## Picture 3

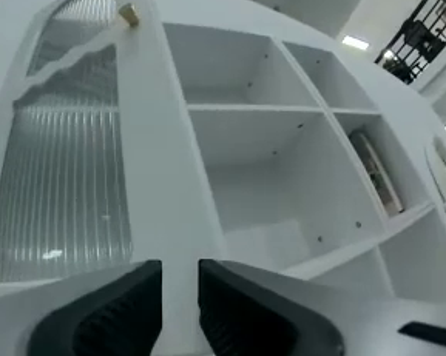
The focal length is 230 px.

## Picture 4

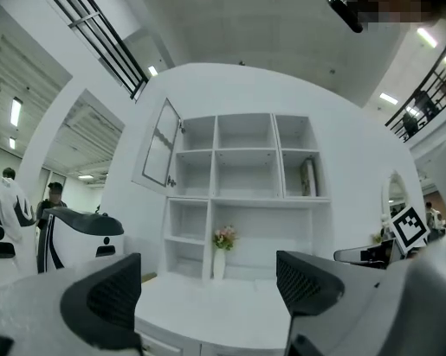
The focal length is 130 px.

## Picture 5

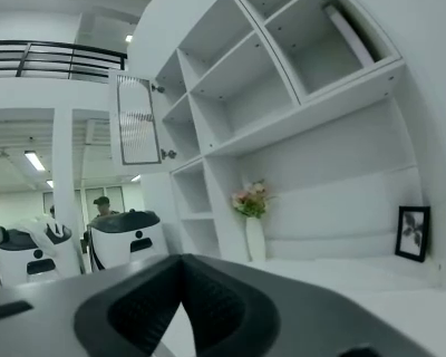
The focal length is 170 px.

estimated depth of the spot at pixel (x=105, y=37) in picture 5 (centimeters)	290.7
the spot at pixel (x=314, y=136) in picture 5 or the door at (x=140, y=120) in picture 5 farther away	door at (x=140, y=120) in picture 5
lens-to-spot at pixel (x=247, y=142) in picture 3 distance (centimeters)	58.6
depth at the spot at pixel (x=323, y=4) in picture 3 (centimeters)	418.5
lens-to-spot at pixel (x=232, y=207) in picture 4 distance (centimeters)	93.7
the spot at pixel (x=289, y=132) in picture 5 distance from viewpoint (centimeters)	62.5
